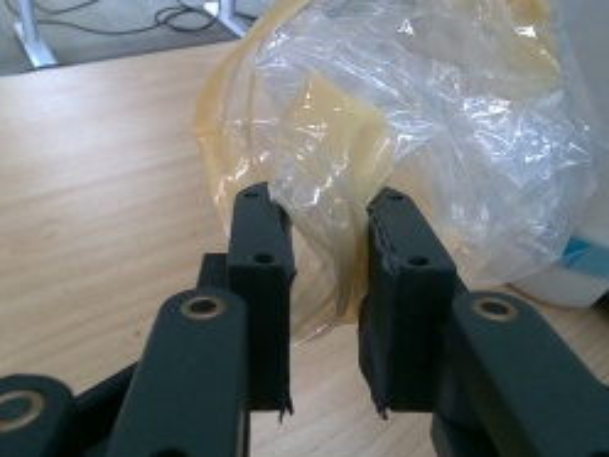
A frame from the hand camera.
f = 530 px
Input: Determine whether the crumpled wrapper at (401,99) is located at a distance greater than 0.082 meters from the camera. (Y/N)
Don't guess: give none if it isn't shown.
Output: Y
Input: Looking at this photo, is the surface at (349,79) or the surface at (170,367) farther from where the picture was taken?
Output: the surface at (349,79)
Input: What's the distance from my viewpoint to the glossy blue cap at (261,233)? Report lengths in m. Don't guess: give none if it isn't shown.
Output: none
